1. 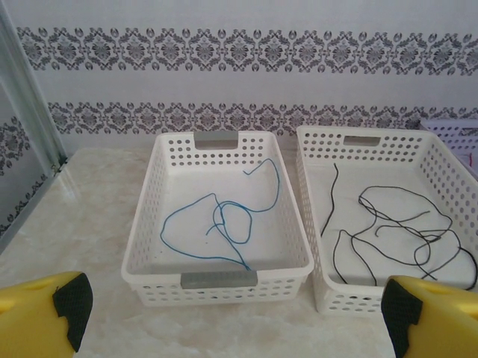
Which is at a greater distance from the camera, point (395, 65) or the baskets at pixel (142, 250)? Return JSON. {"estimate": "point (395, 65)"}
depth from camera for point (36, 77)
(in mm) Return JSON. {"estimate_mm": 535}
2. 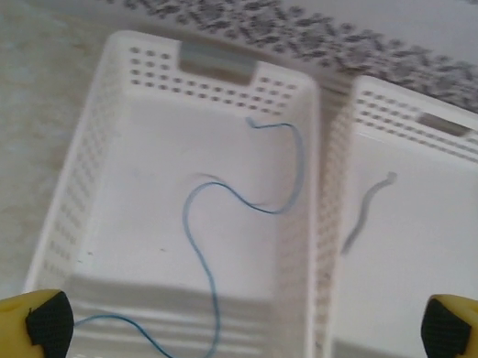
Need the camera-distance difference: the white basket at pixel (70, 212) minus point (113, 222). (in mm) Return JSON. {"estimate_mm": -52}
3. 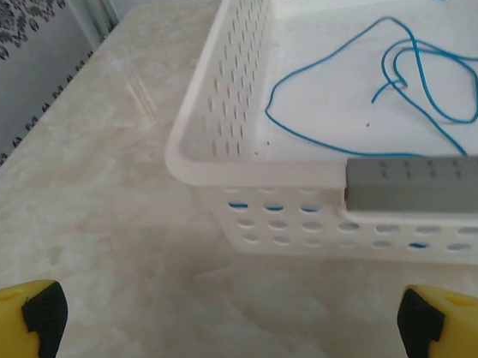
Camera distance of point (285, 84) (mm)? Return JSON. {"estimate_mm": 270}
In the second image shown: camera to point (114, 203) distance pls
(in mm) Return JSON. {"estimate_mm": 358}
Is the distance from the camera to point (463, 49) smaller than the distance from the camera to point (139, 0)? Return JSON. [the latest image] {"estimate": true}
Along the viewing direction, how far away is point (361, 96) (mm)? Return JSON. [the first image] {"estimate_mm": 561}
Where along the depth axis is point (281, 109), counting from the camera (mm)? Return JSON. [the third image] {"estimate_mm": 252}
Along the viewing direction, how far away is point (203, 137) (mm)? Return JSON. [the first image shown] {"estimate_mm": 526}
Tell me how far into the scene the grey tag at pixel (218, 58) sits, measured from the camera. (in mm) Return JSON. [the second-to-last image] {"estimate_mm": 357}
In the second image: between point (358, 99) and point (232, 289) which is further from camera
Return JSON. {"estimate": "point (358, 99)"}
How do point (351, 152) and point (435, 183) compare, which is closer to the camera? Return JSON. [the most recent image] {"estimate": "point (435, 183)"}
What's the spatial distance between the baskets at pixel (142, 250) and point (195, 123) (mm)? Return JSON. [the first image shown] {"estimate_mm": 307}
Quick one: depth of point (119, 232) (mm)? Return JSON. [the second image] {"estimate_mm": 348}
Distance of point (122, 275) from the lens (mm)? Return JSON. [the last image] {"estimate_mm": 191}
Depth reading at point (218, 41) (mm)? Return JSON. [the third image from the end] {"estimate_mm": 499}
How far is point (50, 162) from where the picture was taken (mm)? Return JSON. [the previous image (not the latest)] {"estimate_mm": 362}
